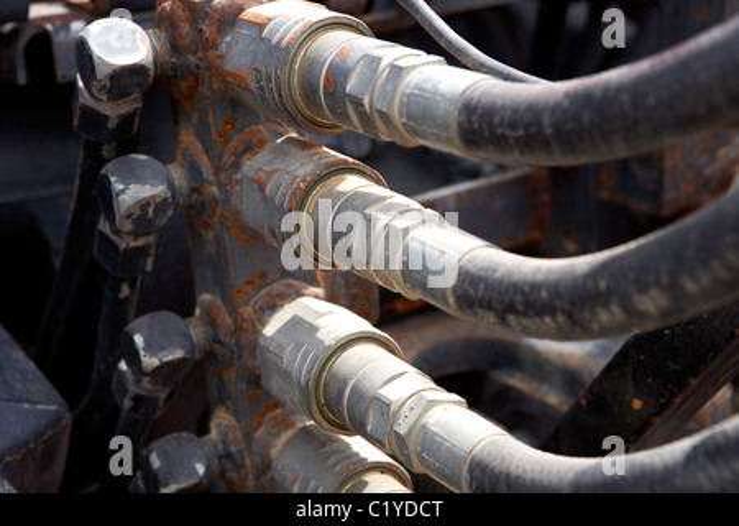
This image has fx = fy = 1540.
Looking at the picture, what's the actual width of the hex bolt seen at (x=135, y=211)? Approximately 0.028 m.
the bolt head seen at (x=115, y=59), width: Approximately 0.033 m.
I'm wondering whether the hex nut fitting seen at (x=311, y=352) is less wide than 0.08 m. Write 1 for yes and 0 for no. 1
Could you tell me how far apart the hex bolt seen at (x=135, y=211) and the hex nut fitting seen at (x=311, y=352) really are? Approximately 0.091 m.
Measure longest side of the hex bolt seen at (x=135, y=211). Approximately 0.049 m.
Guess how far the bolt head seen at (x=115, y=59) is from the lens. Approximately 0.603 m.
